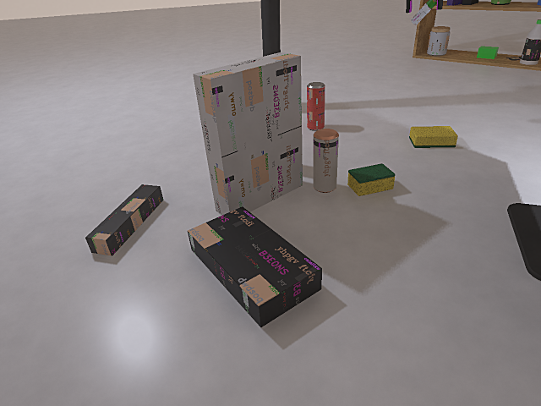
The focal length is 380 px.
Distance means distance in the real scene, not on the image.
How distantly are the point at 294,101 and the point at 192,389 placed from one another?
0.541 metres

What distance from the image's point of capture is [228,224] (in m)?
0.683

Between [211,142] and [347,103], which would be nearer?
[211,142]

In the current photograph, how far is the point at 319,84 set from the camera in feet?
3.558

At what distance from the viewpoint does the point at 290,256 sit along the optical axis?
60.0cm

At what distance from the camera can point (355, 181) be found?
81.9 cm

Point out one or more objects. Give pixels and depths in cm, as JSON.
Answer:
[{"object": "box", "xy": [255, 264], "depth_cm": 59.0}, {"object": "sponge", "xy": [370, 179], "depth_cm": 80.5}, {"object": "can", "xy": [315, 106], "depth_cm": 109.6}]

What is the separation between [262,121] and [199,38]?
2.228 meters

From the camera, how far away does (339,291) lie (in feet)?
1.953

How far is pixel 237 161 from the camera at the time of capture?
0.718 m

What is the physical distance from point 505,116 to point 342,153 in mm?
562

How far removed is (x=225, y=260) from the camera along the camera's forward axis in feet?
1.972

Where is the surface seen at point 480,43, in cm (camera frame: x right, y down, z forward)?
(111.3, -84.5, 199.5)

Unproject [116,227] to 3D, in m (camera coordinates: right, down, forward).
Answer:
(-0.292, 0.046, 0.713)

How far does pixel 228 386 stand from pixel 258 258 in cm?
19.4

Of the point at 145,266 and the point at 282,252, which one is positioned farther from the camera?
the point at 145,266

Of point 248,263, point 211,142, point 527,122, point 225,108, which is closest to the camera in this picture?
point 248,263

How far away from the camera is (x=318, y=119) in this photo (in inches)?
44.04
